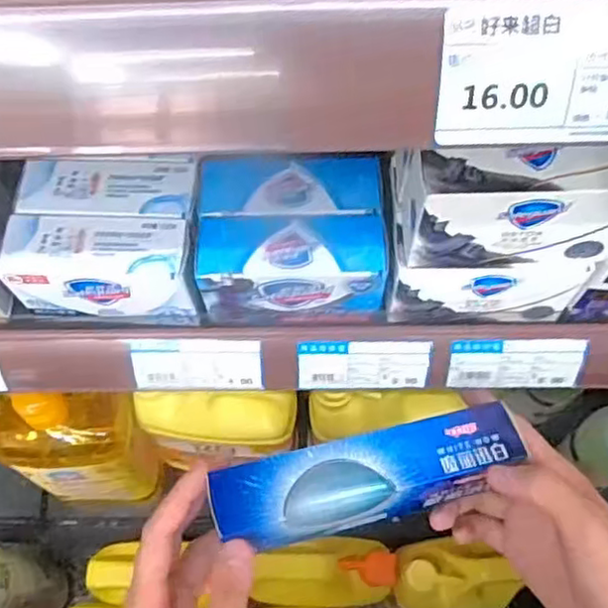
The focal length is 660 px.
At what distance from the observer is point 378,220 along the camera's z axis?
0.351m

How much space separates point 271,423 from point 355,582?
204 millimetres

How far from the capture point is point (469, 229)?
1.016 feet

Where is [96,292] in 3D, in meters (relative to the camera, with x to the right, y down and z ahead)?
(-0.115, -0.006, 0.363)

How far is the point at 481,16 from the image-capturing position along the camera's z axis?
0.611 ft

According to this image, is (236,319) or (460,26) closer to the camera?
(460,26)

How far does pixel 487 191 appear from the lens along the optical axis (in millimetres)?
288

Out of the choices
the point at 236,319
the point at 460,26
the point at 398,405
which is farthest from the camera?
the point at 398,405

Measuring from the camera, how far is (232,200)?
36.1cm

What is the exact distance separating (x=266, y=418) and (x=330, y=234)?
0.283m

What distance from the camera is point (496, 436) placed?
0.386m

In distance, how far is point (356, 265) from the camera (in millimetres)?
339

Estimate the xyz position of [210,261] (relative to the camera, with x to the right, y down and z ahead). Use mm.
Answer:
(-49, -21, 345)

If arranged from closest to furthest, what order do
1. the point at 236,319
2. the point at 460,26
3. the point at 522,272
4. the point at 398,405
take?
the point at 460,26 → the point at 522,272 → the point at 236,319 → the point at 398,405

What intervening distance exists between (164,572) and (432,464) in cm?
15.9

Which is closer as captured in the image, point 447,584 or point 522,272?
point 522,272

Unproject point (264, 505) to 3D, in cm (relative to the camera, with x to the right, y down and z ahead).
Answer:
(-2.2, 11.2, 35.9)

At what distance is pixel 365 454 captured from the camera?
14.77 inches

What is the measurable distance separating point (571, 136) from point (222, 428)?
0.450 meters

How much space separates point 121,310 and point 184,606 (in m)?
0.174

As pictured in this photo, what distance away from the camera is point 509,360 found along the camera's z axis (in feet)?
1.319

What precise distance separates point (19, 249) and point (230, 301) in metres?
0.117

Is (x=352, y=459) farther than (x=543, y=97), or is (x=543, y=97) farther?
(x=352, y=459)
